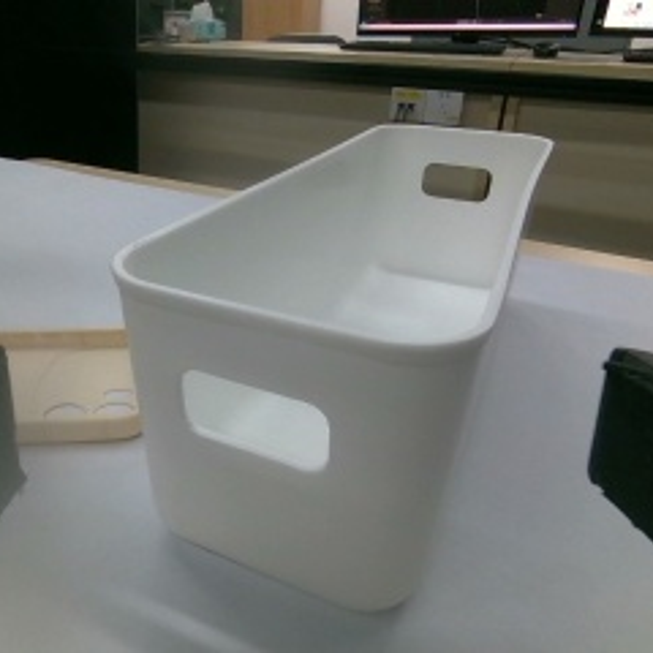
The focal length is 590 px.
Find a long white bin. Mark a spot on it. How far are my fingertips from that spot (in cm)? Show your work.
Where the fingertips would meet: at (293, 360), depth ≈ 11.2 cm
Long white bin: at (314, 297), depth ≈ 31.0 cm
Forward = object depth - fingertip depth = 31.0 - 11.2 = 19.8 cm
Right of the fingertips ≈ 2.7 cm
Down from the fingertips ≈ -2.1 cm
Total distance = √(forward² + right² + down²) = √(19.8² + 2.7² + (-2.1)²) = 20.1 cm
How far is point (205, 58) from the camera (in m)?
1.341
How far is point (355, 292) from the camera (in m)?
0.361
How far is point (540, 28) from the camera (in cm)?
154.5
